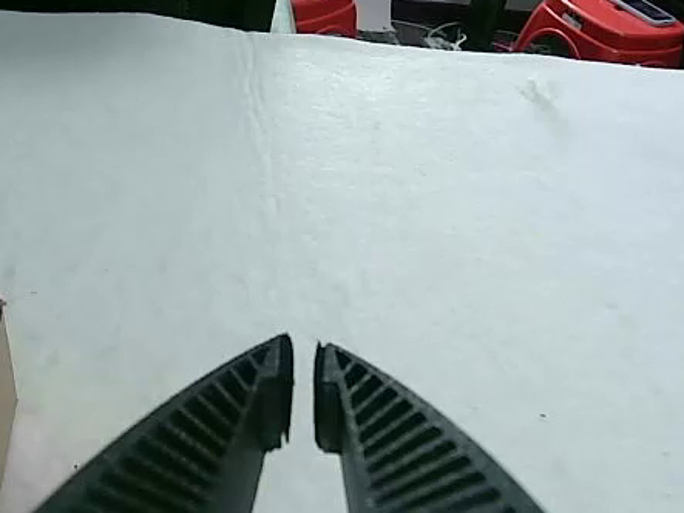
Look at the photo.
Question: If I'm looking through this camera, how far away is the spot at column 604, row 323? Give it in centimeters.
Answer: Around 30.2 cm.

Question: If I'm looking through this camera, how far away is the spot at column 453, row 272? Give it in centimeters.
Answer: Around 30.7 cm.

Question: If I'm looking through this camera, how far away is the spot at column 521, row 404? Give it in centimeters.
Answer: Around 26.1 cm.

